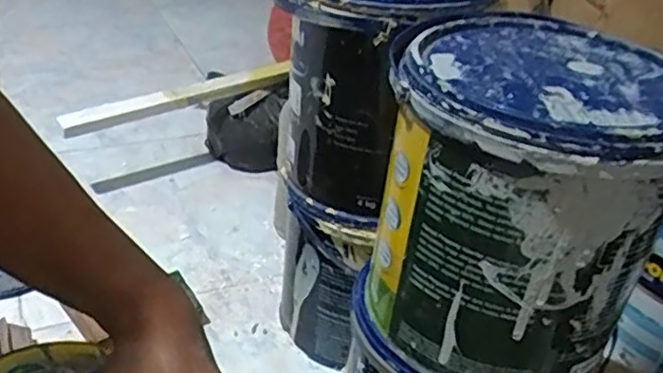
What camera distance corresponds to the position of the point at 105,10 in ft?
5.594

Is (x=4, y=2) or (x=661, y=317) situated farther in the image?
(x=4, y=2)

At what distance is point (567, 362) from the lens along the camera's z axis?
41.3cm

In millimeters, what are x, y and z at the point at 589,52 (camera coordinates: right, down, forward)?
(166, -87, 423)

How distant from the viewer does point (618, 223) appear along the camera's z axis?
351 millimetres

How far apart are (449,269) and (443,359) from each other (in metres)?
0.070

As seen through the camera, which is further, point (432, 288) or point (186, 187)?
point (186, 187)

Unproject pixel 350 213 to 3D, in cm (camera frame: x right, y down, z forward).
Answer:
(1.7, 2.4, 57.6)

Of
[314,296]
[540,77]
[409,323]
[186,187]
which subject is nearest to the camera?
[540,77]

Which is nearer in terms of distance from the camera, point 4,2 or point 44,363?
point 44,363

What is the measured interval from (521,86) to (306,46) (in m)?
0.217

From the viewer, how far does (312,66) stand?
0.534m

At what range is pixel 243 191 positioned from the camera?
3.239 feet

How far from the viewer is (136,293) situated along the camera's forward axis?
0.363m

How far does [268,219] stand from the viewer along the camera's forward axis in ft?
2.966

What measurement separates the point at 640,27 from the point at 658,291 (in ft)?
0.897

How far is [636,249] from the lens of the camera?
0.374 metres

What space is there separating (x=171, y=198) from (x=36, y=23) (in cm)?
100.9

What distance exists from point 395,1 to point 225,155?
1.943 feet

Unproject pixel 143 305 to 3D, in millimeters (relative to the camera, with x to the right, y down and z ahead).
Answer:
(-108, 68, 359)

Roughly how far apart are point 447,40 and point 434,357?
0.210 meters

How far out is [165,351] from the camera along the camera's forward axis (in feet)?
1.145

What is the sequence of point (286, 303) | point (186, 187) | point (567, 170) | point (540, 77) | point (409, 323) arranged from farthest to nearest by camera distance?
point (186, 187), point (286, 303), point (409, 323), point (540, 77), point (567, 170)
